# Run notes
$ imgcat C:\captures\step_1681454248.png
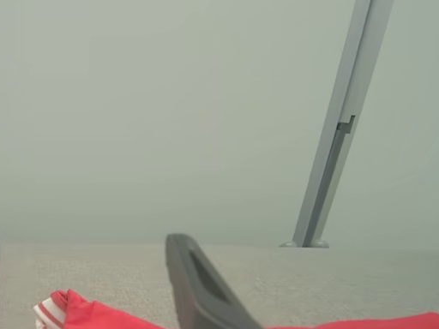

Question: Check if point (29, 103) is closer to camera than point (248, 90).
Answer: yes

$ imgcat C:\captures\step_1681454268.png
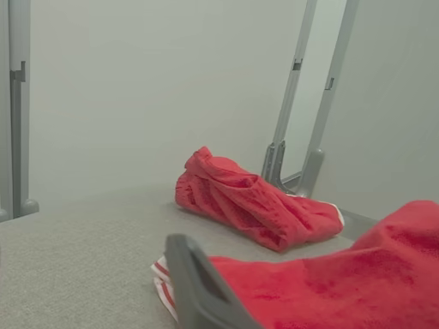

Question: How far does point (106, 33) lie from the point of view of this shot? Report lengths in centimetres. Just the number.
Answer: 81.6

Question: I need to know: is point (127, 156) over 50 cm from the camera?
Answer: yes

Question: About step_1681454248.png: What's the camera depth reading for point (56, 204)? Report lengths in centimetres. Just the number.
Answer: 74.2

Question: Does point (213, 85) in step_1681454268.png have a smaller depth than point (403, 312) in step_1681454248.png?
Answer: no

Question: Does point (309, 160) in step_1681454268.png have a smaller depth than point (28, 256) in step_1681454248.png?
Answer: no

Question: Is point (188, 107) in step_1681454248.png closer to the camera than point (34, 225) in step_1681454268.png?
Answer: no

